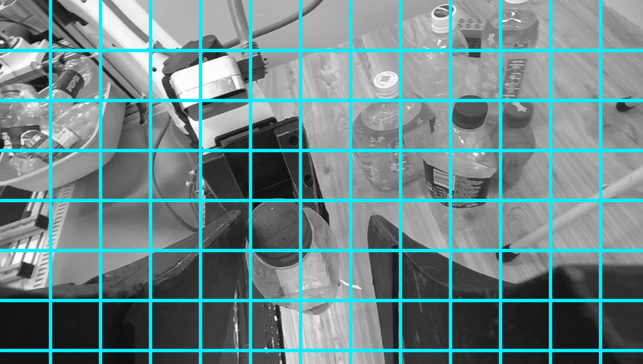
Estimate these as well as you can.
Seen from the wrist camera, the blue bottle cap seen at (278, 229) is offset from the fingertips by 1.3 centimeters to the left.
